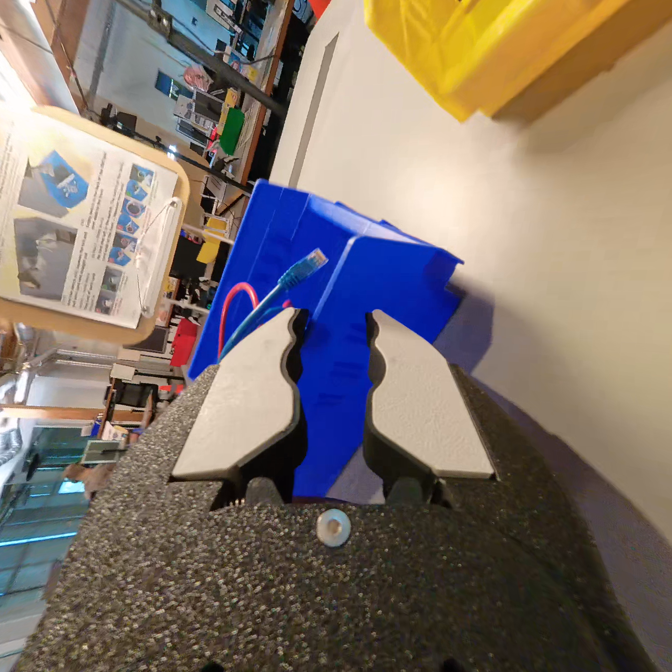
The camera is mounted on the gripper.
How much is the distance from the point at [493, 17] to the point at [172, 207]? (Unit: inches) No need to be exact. Around 19in
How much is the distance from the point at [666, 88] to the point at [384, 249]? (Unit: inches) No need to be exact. Around 6in
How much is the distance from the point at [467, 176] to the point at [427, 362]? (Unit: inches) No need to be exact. Around 7in
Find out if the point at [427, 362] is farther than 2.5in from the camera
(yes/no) Yes
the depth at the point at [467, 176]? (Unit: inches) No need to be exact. Around 8in
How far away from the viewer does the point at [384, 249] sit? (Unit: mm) Around 133mm
